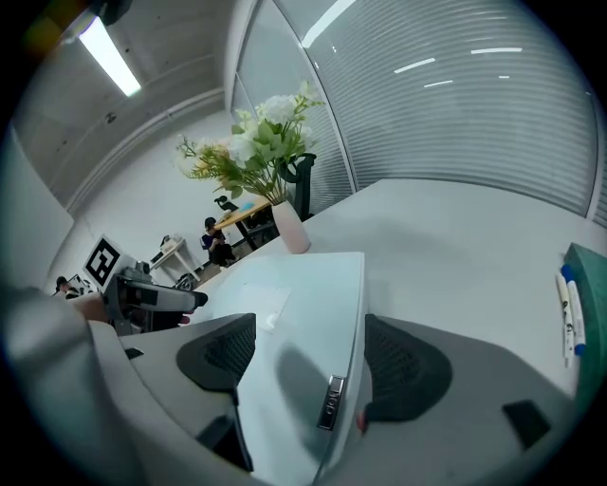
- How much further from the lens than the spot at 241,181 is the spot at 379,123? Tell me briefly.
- Approximately 0.8 ft.
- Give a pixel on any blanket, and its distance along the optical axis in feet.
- I can't see the blanket here.
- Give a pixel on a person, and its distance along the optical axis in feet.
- 215,244, 6.3 ft
